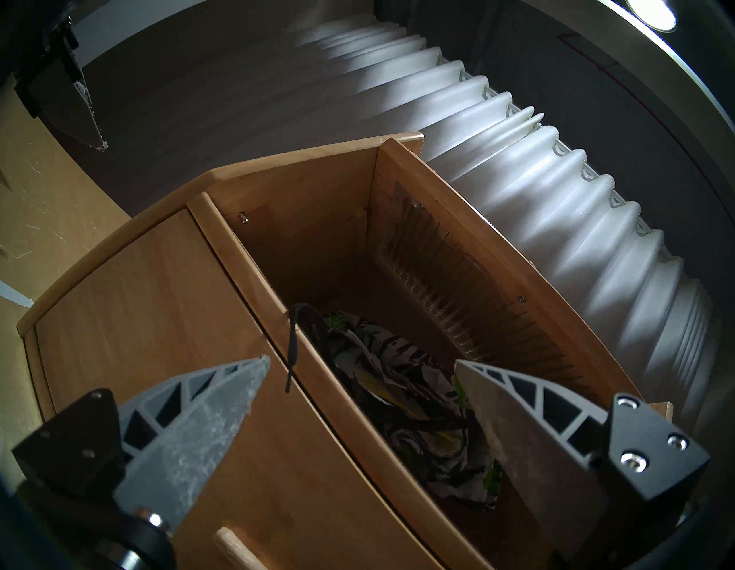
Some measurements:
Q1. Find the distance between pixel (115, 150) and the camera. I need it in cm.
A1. The camera is 134.5 centimeters from pixel (115, 150).

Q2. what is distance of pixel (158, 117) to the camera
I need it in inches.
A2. Roughly 57.0 inches.

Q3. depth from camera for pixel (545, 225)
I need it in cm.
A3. Roughly 128.8 centimeters from the viewpoint.

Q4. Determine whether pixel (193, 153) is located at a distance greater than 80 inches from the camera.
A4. No

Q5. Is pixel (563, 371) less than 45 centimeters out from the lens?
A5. Yes

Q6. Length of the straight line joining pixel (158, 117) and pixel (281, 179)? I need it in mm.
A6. Best guess: 1936 millimeters.

